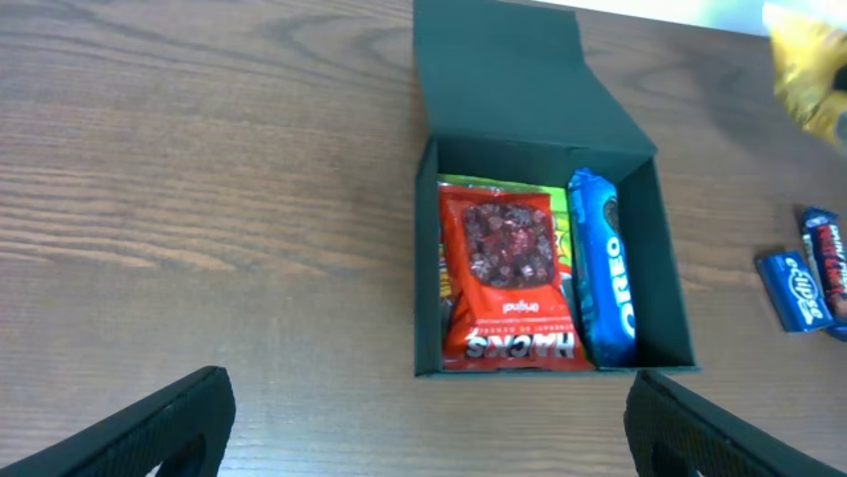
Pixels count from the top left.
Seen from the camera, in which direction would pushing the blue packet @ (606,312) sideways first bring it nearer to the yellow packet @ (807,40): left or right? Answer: right
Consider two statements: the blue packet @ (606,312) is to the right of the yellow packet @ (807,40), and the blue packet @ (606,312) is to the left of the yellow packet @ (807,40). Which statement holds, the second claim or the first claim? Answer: the second claim
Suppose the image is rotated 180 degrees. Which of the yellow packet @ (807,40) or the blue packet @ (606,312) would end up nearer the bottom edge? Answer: the yellow packet
